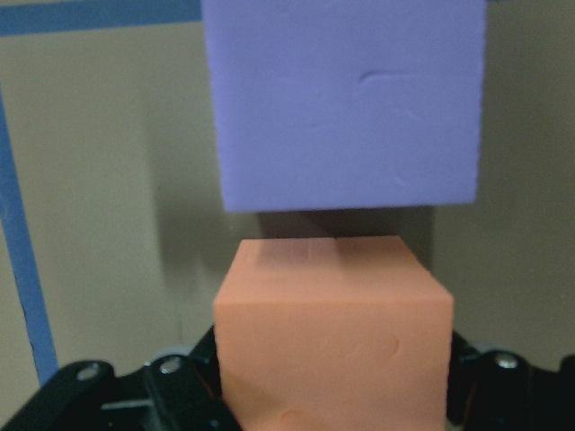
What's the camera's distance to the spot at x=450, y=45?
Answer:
9.0 centimeters
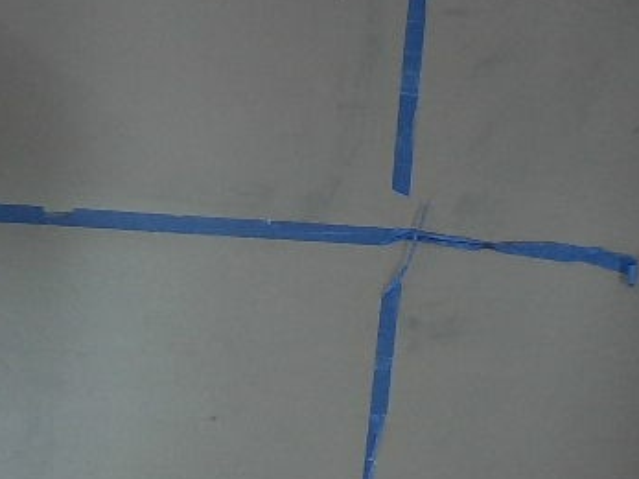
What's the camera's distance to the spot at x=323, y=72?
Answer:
45.1 centimeters
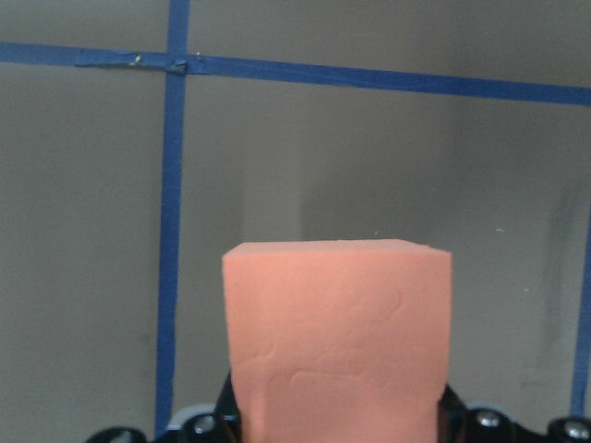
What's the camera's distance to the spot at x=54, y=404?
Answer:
23.3 centimeters
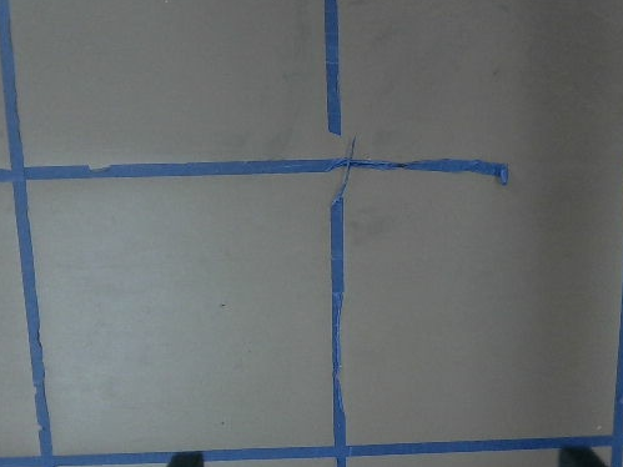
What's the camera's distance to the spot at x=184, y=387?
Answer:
47.9 centimeters
